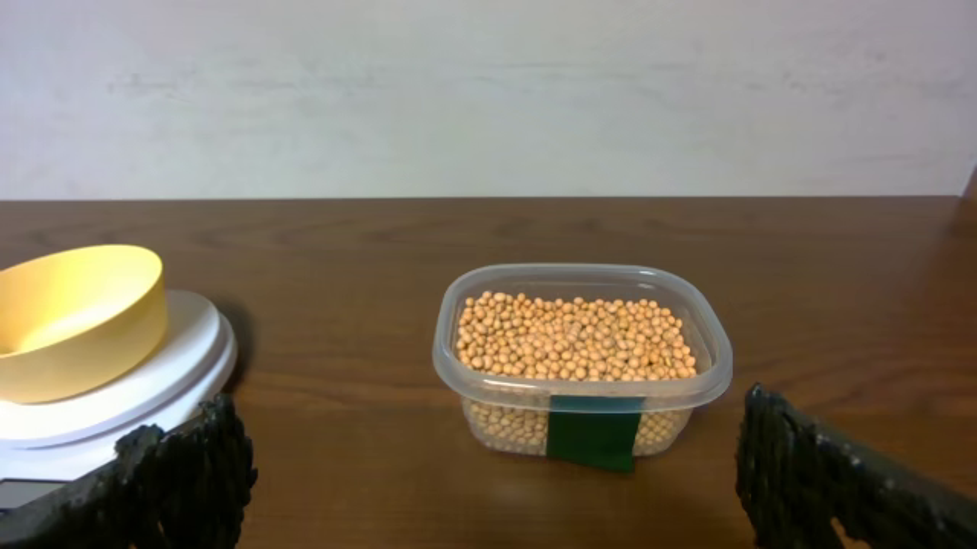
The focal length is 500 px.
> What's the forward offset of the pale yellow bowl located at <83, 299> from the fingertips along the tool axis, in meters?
around 0.222 m
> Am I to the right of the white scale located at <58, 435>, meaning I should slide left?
yes
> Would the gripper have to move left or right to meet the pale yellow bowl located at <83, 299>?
left
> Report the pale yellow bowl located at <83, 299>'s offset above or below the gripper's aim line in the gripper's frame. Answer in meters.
down by 0.085 m
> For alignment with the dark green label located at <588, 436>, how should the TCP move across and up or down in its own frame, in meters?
right by 0.056 m; down by 0.122 m
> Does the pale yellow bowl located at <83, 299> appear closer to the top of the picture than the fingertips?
yes
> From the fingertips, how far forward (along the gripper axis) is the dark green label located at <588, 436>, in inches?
around 5.4 in
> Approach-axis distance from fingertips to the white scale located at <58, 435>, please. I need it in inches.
around 5.1 in
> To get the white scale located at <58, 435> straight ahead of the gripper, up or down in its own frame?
down
